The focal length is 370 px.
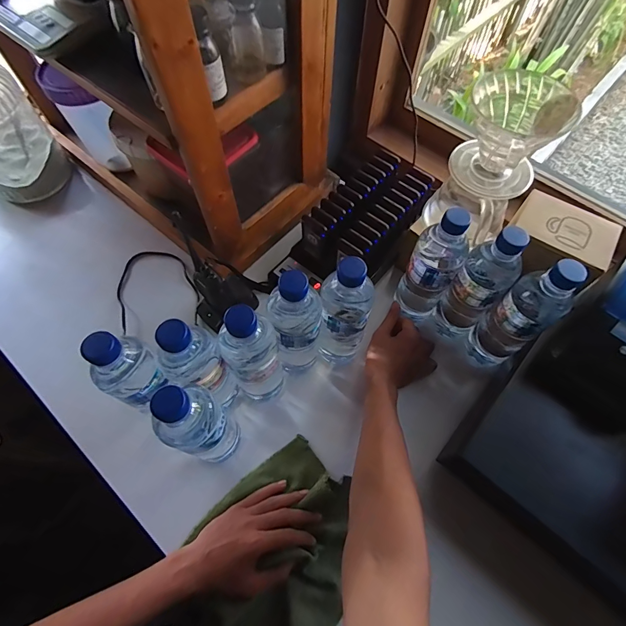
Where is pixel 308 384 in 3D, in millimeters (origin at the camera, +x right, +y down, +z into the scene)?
(-7, 108, 558)

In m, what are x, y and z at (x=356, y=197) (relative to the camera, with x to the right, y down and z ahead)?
(0.070, -0.184, 0.590)

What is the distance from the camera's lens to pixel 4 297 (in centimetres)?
60.9

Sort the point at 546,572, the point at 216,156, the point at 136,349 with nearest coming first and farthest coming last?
the point at 136,349, the point at 216,156, the point at 546,572

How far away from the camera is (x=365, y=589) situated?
0.308 meters

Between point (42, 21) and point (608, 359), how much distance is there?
2.752ft

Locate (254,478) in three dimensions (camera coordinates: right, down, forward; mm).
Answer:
(-79, 223, 497)

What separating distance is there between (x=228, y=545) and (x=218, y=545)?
0.016 meters

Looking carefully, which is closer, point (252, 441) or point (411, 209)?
point (252, 441)

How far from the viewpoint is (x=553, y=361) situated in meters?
0.455

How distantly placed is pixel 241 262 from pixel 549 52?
2.498 meters

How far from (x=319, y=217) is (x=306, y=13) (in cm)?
24.8

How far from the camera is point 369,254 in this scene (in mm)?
548

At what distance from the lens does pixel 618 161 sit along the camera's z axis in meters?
2.118

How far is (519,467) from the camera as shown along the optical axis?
0.462 metres

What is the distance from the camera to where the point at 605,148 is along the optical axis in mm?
2180

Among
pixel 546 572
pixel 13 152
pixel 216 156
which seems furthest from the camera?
pixel 13 152

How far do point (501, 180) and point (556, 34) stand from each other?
92.92 inches

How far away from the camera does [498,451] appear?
47.8cm

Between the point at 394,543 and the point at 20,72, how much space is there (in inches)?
37.86

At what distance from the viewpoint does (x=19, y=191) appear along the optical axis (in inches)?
26.30

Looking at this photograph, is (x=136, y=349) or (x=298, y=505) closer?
(x=136, y=349)

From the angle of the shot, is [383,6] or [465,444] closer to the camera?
[465,444]
